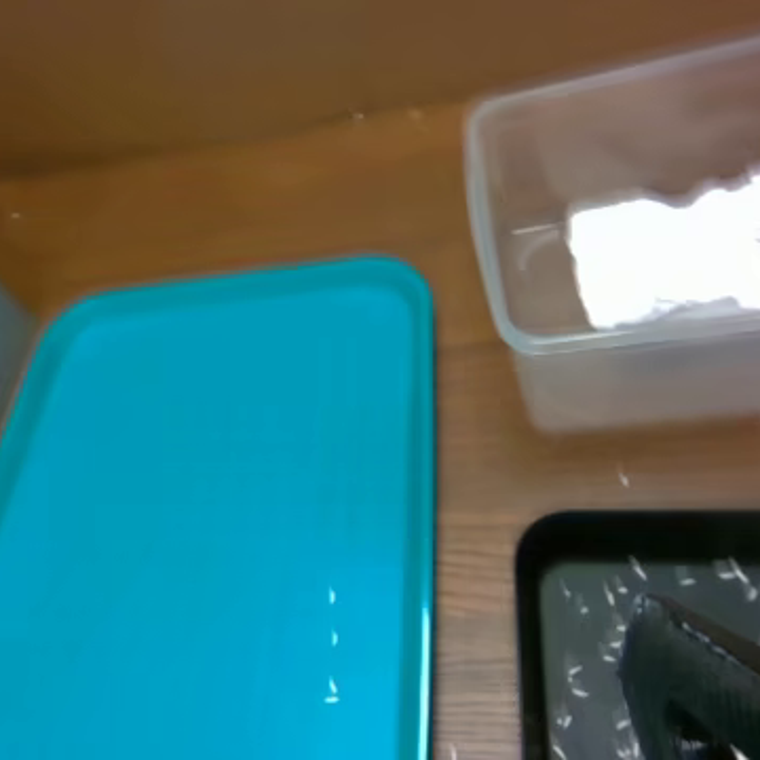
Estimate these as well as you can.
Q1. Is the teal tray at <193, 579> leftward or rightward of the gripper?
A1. left

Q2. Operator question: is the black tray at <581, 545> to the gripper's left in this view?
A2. no

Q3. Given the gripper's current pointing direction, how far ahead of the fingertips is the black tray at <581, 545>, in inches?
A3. 7.7 inches

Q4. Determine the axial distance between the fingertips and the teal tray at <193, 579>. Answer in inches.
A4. 9.4 inches

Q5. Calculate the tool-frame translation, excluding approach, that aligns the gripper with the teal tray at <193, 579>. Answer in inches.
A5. left: 2.3 inches, down: 7.8 inches

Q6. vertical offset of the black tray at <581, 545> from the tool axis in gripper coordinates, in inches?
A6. down: 5.5 inches

